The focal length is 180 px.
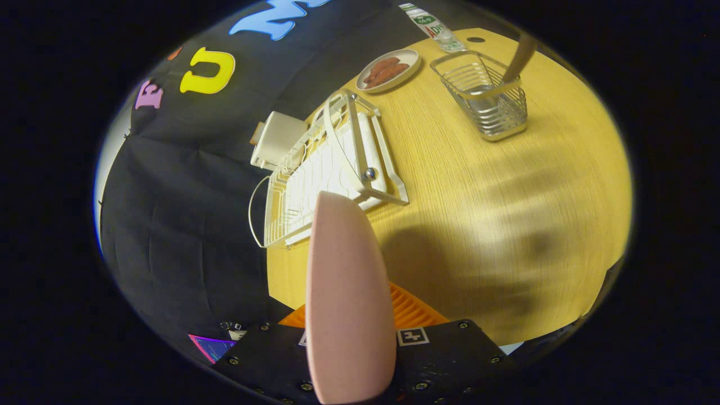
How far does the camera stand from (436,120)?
0.765 feet

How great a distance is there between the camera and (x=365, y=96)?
15.33 inches

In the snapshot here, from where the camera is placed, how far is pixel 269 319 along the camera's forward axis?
0.804 metres

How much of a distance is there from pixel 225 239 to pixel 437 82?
3.711ft

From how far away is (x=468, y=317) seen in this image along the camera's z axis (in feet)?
0.481

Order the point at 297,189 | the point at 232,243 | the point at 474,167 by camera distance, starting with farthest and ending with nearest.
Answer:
the point at 232,243 → the point at 297,189 → the point at 474,167

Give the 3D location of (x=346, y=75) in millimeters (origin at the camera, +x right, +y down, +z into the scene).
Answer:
(-71, -577, 509)

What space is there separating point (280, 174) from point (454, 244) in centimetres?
55.6

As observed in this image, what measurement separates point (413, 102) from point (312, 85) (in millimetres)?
514

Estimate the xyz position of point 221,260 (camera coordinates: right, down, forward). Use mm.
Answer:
(-770, 307, 726)

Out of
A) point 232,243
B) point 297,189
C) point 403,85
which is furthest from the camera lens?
point 232,243

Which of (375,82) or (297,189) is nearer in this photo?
(375,82)

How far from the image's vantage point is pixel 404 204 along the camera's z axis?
0.793ft

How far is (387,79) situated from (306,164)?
0.336 m

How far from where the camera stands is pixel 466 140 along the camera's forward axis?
0.197 m

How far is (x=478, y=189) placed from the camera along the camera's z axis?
0.587 feet

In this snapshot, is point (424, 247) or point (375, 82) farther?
point (375, 82)

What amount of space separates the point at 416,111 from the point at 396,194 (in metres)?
0.173

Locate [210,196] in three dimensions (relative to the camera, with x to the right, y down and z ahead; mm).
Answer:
(-855, -88, 743)

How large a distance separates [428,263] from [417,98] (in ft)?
1.026

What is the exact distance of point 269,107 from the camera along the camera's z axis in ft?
1.974

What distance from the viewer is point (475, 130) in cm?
18.8
